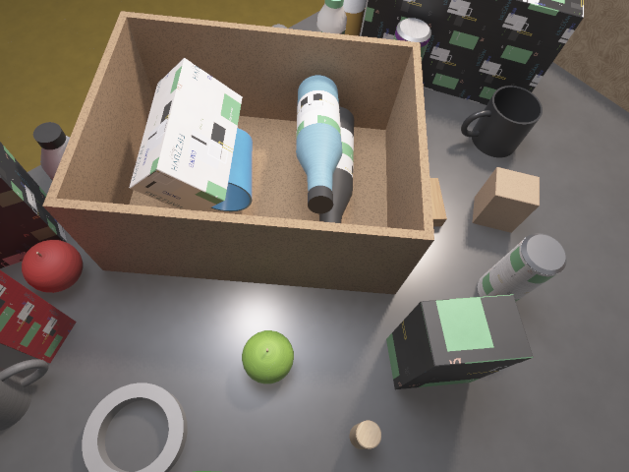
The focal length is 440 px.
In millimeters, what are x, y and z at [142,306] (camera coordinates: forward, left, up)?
(572, 225, -92)

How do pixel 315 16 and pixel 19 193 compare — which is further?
pixel 315 16

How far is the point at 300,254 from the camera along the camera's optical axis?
1.657ft

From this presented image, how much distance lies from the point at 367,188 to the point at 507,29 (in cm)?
31.4

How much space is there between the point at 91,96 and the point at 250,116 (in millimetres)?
268

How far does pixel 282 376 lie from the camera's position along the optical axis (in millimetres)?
509

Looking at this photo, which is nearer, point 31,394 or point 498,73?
point 31,394

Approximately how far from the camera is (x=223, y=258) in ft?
1.734

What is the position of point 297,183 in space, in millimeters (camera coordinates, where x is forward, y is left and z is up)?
(673, 27, 81)

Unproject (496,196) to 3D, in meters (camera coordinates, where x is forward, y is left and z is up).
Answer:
(0.597, -0.249, 0.054)

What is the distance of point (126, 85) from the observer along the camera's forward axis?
23.19 inches

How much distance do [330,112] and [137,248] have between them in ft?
0.979

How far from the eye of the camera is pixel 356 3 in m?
0.714

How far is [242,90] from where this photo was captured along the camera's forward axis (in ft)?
2.216

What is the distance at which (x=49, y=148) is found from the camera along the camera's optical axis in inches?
19.75

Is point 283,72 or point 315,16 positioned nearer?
point 283,72

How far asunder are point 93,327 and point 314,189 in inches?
13.06

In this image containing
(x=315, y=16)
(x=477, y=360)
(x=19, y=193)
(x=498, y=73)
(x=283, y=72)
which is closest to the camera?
(x=477, y=360)

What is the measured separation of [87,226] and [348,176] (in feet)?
1.111

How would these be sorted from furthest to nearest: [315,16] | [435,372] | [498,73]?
[315,16] > [498,73] > [435,372]

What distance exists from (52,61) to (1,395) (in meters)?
1.715

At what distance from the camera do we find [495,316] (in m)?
0.435

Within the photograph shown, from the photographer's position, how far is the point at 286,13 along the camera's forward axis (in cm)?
198.6
